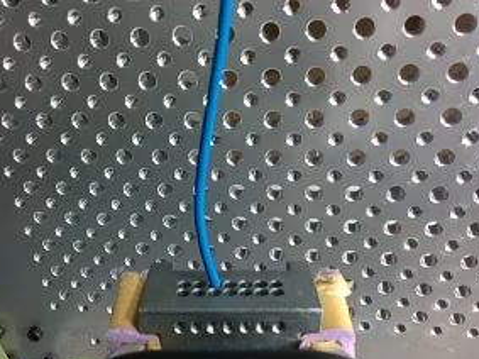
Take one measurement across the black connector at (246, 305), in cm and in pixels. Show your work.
True size ~ 3.8 cm
Opposite edges: (139, 309), (316, 304)
Apparent size = sqrt((316 - 139)**2 + (309 - 304)**2) = 177 px
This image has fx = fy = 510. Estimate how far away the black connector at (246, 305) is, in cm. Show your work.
Distance = focal length * true size / apparent size = 510 * 3.8 / 177 = 10.9 cm
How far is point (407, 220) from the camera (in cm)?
26.0
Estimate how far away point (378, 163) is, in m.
0.246
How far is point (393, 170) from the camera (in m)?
0.247
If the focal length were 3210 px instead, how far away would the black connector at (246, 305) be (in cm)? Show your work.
Distance = focal length * true size / apparent size = 3210 * 3.8 / 177 = 68.9 cm
